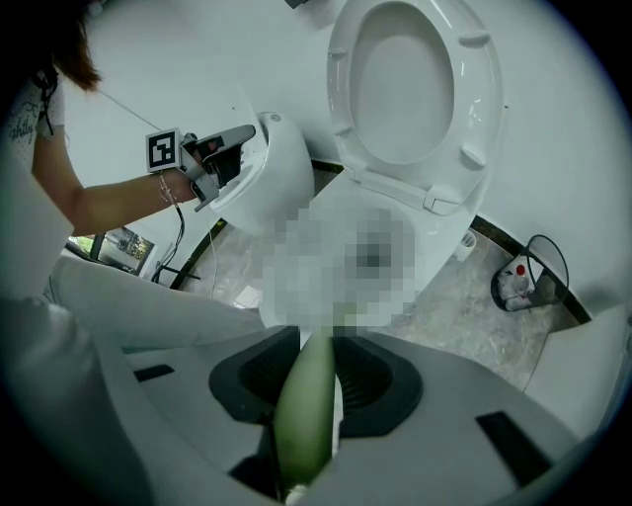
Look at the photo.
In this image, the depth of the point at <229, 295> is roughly 980 mm.
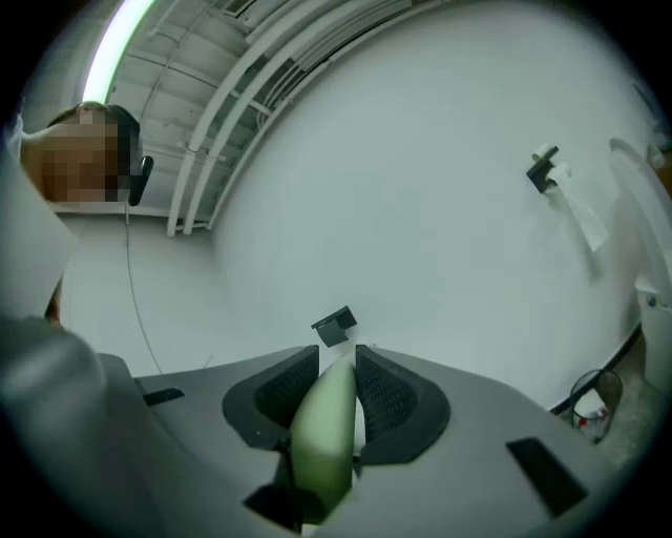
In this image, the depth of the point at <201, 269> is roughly 1345 mm.
